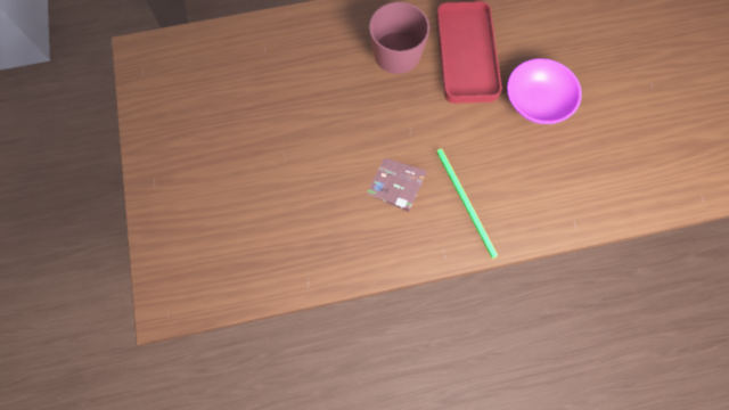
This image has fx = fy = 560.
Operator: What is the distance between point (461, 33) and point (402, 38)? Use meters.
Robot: 0.13
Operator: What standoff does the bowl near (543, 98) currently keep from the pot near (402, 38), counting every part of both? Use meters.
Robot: 0.19
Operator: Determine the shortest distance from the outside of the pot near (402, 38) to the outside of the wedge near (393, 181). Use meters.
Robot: 0.20
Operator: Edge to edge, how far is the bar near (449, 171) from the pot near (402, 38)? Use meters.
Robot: 0.20
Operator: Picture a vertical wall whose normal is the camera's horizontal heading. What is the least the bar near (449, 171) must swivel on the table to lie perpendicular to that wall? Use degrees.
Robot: 23
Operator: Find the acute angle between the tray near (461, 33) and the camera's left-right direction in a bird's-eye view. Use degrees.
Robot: 88
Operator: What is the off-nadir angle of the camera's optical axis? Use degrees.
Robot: 19
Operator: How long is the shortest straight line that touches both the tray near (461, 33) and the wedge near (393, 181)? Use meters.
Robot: 0.17
